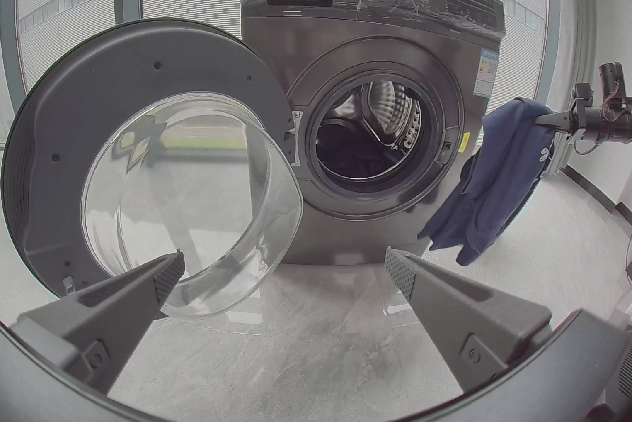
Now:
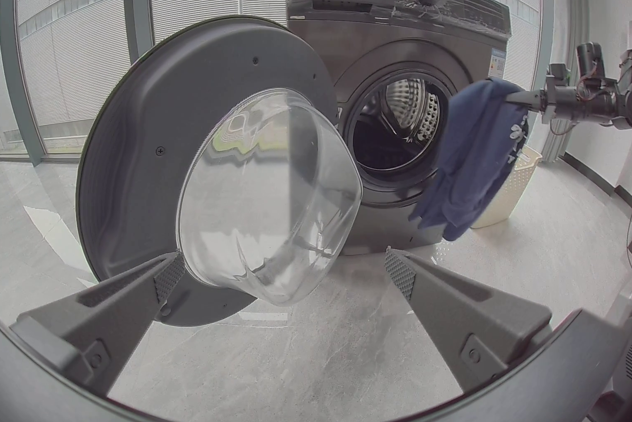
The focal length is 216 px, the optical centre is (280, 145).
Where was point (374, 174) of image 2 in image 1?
[344, 183]
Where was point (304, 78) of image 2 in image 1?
[234, 80]
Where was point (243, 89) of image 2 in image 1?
[146, 94]
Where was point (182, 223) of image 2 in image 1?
[89, 222]
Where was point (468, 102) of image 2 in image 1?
moved
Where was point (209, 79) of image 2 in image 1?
[102, 86]
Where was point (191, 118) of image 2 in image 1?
[86, 125]
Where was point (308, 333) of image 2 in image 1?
[265, 343]
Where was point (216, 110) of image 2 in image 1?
[114, 116]
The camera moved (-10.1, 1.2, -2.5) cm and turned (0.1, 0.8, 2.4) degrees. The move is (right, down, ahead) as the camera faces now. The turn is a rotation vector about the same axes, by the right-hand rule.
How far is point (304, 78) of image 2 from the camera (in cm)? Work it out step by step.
Same point in image 1: (234, 80)
Lens distortion: small
Corrected for the turn = (234, 80) rotated by (-0.1, -0.8, -2.4) degrees = (228, 82)
Parallax in x = 228 - 304 = -76 px
Pixels from centre = 228 - 280 = -52 px
Depth = (focal length * move right - pixels from centre * move ahead) / parallax = (216 * (-10.1) - (-52) * (-2.5)) / (-76) = (-2181.6 - 130) / (-76) = -2311.6 / (-76) = 30.4 cm
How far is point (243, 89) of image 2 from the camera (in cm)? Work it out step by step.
Same point in image 1: (146, 94)
Lens distortion: too large to triangulate
Depth ~ 21.5 cm
